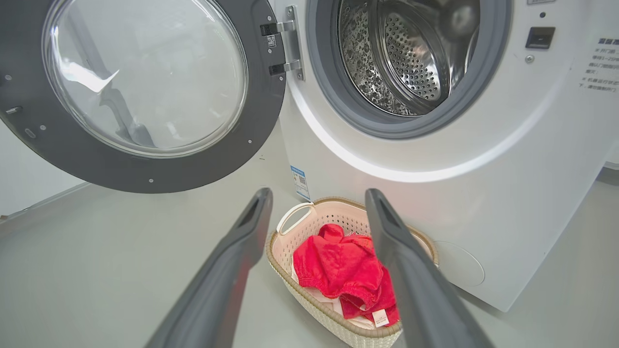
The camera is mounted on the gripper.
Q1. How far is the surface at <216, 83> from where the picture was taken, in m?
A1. The surface at <216, 83> sits about 0.379m away.

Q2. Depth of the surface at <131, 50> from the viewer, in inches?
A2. I'd estimate 12.6in.

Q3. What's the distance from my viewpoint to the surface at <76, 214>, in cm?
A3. Estimated at 88.2cm.

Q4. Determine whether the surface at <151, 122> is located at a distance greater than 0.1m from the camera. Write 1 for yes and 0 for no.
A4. 1

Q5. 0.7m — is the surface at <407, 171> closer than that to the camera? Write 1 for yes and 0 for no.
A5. 1

